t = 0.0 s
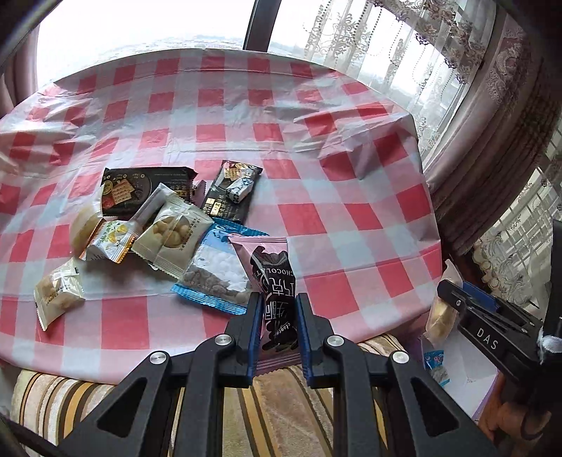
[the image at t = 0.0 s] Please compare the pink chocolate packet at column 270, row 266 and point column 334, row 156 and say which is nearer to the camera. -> The pink chocolate packet at column 270, row 266
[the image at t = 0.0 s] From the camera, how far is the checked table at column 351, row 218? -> 31.7 centimetres
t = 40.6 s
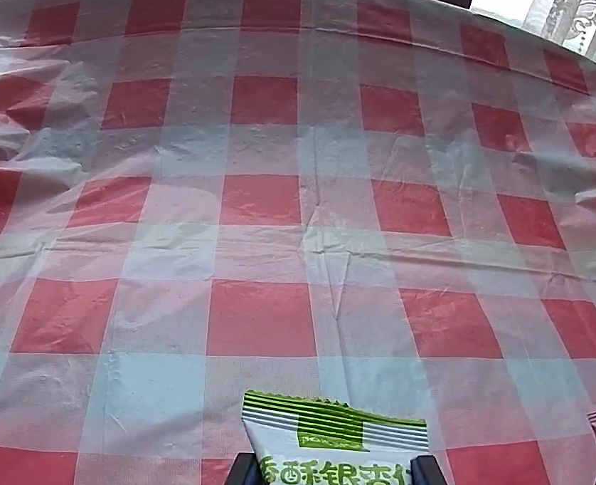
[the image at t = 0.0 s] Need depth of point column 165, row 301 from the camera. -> 18.8 centimetres
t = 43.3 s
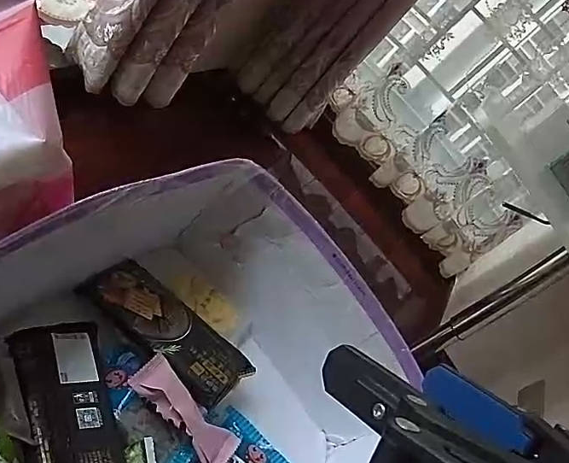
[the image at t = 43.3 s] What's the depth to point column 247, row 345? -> 45.1 centimetres
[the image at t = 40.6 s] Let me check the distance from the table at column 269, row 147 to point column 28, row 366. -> 24.0 centimetres
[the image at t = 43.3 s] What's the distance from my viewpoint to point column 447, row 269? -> 182.0 centimetres
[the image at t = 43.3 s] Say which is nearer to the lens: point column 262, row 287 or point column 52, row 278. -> Point column 52, row 278
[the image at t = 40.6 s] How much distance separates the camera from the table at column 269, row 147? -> 35.2 centimetres
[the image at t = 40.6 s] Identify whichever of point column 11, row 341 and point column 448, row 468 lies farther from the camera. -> Point column 11, row 341
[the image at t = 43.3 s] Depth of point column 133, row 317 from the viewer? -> 35.5 centimetres
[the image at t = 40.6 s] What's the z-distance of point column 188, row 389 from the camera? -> 19.2 centimetres
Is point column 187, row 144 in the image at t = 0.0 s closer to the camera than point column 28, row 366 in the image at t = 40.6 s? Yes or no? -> No
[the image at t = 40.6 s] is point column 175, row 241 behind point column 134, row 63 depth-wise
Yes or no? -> No
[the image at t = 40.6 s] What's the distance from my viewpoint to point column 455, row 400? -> 20.3 centimetres
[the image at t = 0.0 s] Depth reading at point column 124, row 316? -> 16.6 centimetres
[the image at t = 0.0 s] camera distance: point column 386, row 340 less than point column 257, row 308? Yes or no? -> No
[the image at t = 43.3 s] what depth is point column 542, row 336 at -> 148.3 centimetres
